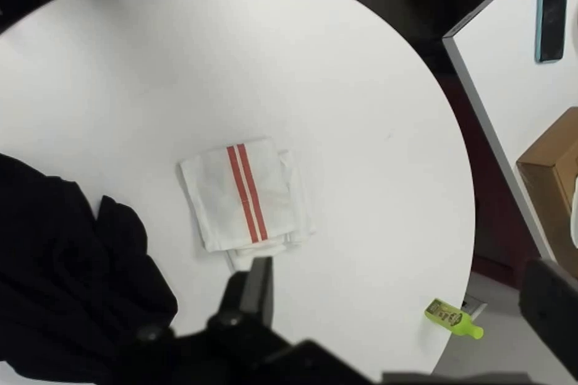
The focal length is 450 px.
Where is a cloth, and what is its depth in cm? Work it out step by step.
Pixel: (39, 274)
Opposite edges: (7, 361), (77, 184)
Span in pixels = sqrt((77 - 7)^2 + (361 - 184)^2) = 190 px
True span ≈ 22.2 cm
Depth = focal length * true span / span in pixels = 450 * 22.2 / 190 = 52.6 cm
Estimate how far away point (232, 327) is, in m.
0.111
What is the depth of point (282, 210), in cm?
67.7
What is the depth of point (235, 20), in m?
0.599
